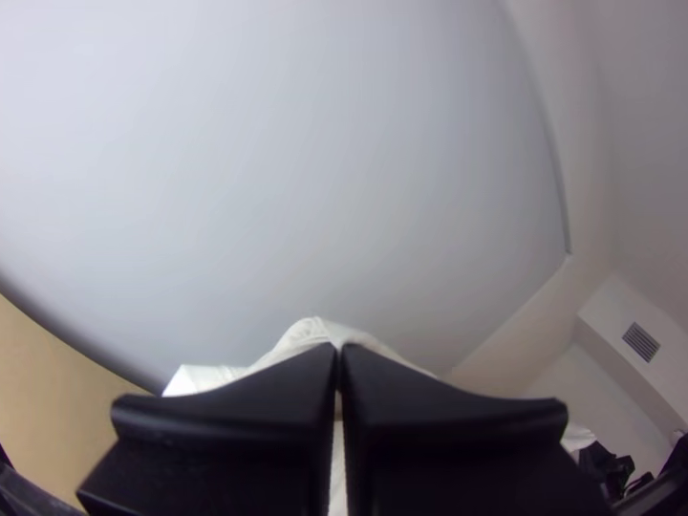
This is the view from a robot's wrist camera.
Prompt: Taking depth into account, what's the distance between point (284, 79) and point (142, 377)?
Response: 78.4cm.

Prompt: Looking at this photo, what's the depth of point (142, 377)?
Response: 70.4cm.

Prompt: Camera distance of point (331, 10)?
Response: 50.5cm.

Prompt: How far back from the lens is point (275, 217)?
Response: 66.6cm.

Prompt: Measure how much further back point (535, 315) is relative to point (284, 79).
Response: 74.9cm.

